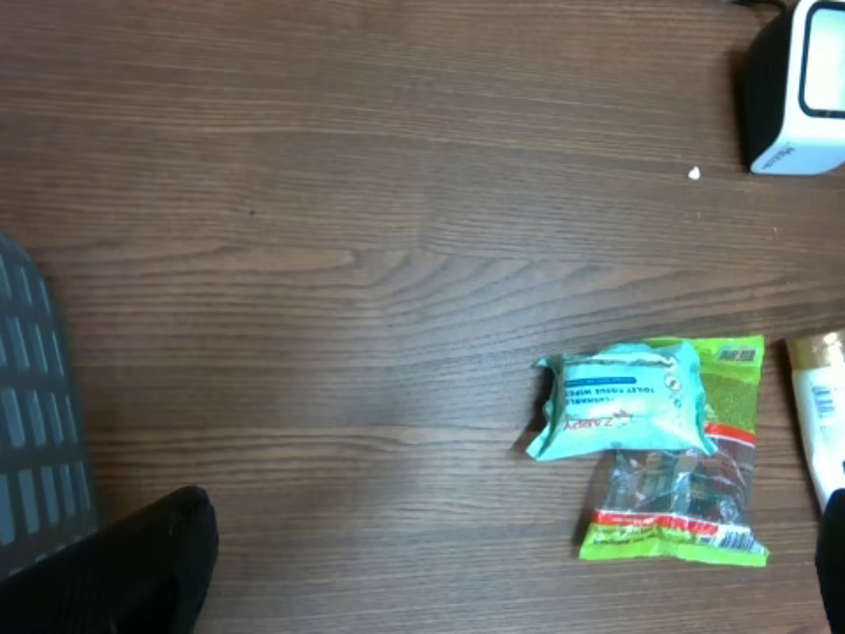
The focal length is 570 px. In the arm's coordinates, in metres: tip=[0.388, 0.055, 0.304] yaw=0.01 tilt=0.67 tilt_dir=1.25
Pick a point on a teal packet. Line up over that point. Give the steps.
Teal packet: pixel (624, 404)
Spot straight below the gripper: (392, 442)
Gap right in the picture ~ 0.150 m
Gap up in the picture ~ 0.028 m
Picture right, in the arm's axes = (cos(yaw), sin(yaw)) = (cos(0.01), sin(0.01)) = (1.000, 0.010)
Picture up, in the arm's axes = (-sin(yaw), cos(yaw)) = (-0.010, 1.000)
Move = gap right * picture right + gap up * picture up = 0.150 * (1.000, 0.010) + 0.028 * (-0.010, 1.000) = (0.150, 0.030) m
Target = tip + move = (0.388, 0.055) + (0.150, 0.030) = (0.538, 0.085) m
Distance to move = sqrt(0.150**2 + 0.030**2) = 0.153 m
Lined up already (within 0.02 m)? 0.153 >= 0.02, so no
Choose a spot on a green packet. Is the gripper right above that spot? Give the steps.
Green packet: pixel (671, 513)
Spot straight below the gripper: (392, 442)
Gap right in the picture ~ 0.196 m
Gap up in the picture ~ -0.048 m
Picture right, in the arm's axes = (cos(yaw), sin(yaw)) = (cos(0.01), sin(0.01)) = (1.000, 0.010)
Picture up, in the arm's axes = (-sin(yaw), cos(yaw)) = (-0.010, 1.000)
Move = gap right * picture right + gap up * picture up = 0.196 * (1.000, 0.010) + (-0.048) * (-0.010, 1.000) = (0.196, -0.046) m
Target = tip + move = (0.388, 0.055) + (0.196, -0.046) = (0.584, 0.009) m
Distance to move = sqrt(0.196**2 + (-0.046)**2) = 0.201 m
Lined up (within 0.02 m)? 0.201 >= 0.02, so no
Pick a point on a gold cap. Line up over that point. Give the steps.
Gold cap: pixel (819, 351)
Spot straight below the gripper: (392, 442)
Gap right in the picture ~ 0.322 m
Gap up in the picture ~ 0.072 m
Picture right, in the arm's axes = (cos(yaw), sin(yaw)) = (cos(0.01), sin(0.01)) = (1.000, 0.010)
Picture up, in the arm's axes = (-sin(yaw), cos(yaw)) = (-0.010, 1.000)
Move = gap right * picture right + gap up * picture up = 0.322 * (1.000, 0.010) + 0.072 * (-0.010, 1.000) = (0.321, 0.075) m
Target = tip + move = (0.388, 0.055) + (0.321, 0.075) = (0.709, 0.130) m
Distance to move = sqrt(0.321**2 + 0.075**2) = 0.330 m
Lined up already (within 0.02 m)? 0.330 >= 0.02, so no
